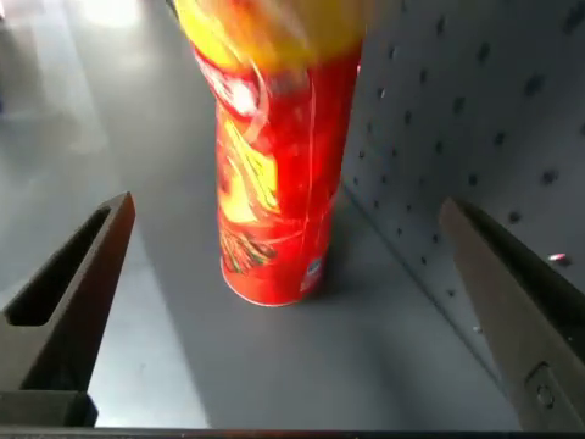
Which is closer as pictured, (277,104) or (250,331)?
(277,104)

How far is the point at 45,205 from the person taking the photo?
1.009ft

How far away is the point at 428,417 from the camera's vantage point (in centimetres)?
24.6

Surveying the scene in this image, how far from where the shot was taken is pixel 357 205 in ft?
1.022

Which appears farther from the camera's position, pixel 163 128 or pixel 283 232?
pixel 163 128

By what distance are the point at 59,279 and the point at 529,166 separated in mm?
191

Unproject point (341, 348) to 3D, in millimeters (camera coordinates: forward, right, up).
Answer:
(265, 31, -84)

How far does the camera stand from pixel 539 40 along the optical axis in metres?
0.161

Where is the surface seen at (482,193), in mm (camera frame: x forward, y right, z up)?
(212, 97, 14)

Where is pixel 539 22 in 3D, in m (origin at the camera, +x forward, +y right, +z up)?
(0.158, 0.094, 0.075)

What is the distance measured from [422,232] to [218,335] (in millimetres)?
148

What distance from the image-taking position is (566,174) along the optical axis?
0.572ft

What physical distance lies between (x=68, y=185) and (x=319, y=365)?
9.77 inches

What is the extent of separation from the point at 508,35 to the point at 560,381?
14.5 centimetres

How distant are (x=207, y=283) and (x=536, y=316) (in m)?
0.227

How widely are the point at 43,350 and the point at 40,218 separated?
28.0 cm

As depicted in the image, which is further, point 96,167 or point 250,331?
point 96,167

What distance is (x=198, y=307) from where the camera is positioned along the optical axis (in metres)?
0.271

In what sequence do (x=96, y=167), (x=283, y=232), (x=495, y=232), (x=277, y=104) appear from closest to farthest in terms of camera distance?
(x=495, y=232), (x=277, y=104), (x=283, y=232), (x=96, y=167)

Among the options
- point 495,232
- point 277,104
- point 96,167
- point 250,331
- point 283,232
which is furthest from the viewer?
point 96,167

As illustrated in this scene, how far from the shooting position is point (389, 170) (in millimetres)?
259

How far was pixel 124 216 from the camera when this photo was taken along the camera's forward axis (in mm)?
110

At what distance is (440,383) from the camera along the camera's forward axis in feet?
0.843
